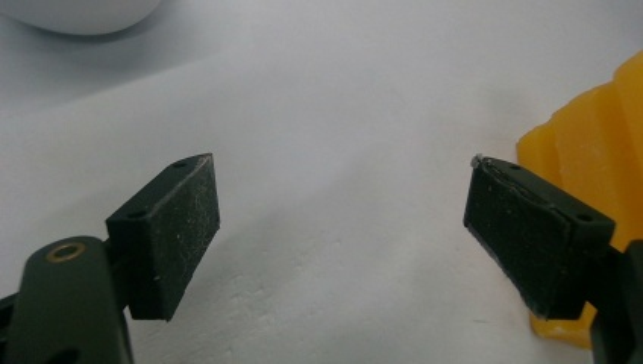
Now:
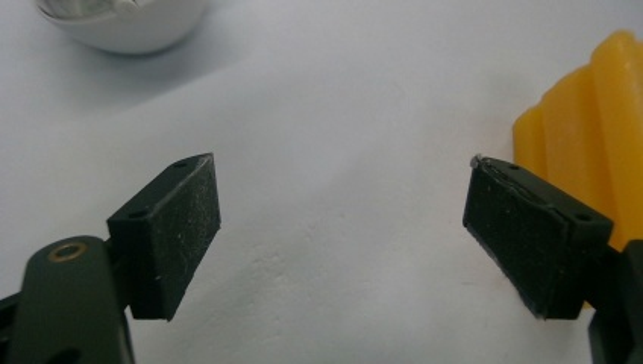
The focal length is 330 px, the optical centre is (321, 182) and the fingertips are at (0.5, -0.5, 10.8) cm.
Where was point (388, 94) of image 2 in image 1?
[387, 102]
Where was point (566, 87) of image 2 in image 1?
[583, 106]
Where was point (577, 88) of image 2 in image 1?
[596, 108]
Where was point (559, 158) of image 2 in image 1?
[579, 183]
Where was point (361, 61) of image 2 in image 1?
[357, 64]
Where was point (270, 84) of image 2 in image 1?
[253, 81]
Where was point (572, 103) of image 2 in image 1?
[592, 124]
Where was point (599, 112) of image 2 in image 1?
[629, 136]
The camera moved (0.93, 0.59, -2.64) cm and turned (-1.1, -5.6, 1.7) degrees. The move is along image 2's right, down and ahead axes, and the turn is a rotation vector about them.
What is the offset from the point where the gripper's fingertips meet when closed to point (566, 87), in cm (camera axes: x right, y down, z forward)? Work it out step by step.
In image 1: (583, 106)
Lens distortion: small
With the camera's turn undone = (583, 106) rotated by (1.1, 5.6, -1.7) degrees = (639, 83)
Shift in x = 639 - 566 = 73 px
Pixels from centre = 639 - 321 = 318 px
Depth = (focal length × move right - pixels from centre × move ahead) / shift = (330 × 0.93 - 318 × (-2.64)) / 73 = (306.9 - (-839.52)) / 73 = 1146.42 / 73 = 15.7 cm
Right of the camera = (x - centre x) × depth / focal length = (566 - 321) × 15.7 / 330 = 11.7 cm
Down from the camera = (y - centre y) × depth / focal length = (87 - 182) × 15.7 / 330 = -4.5 cm
Offset = (right, down, depth) - fingertips = (11.7, -4.5, 15.7) - (0.5, -0.5, 10.8) = (11.2, -4.0, 4.9) cm
Between the fingers? no
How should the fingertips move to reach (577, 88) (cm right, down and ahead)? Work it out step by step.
In image 1: (596, 108)
Lens distortion: small
With the camera's turn undone = (596, 108) rotated by (1.1, 5.6, -1.7) degrees = (655, 85)
Shift in x = 655 - 577 = 78 px
Pixels from centre = 655 - 321 = 334 px
Depth = (focal length × move right - pixels from centre × move ahead) / shift = (330 × 0.93 - 334 × (-2.64)) / 78 = (306.9 - (-881.76)) / 78 = 1188.66 / 78 = 15.2 cm
Right of the camera = (x - centre x) × depth / focal length = (577 - 321) × 15.2 / 330 = 11.8 cm
Down from the camera = (y - centre y) × depth / focal length = (88 - 182) × 15.2 / 330 = -4.3 cm
Offset = (right, down, depth) - fingertips = (11.8, -4.3, 15.2) - (0.5, -0.5, 10.8) = (11.3, -3.8, 4.4) cm
Between the fingers? no
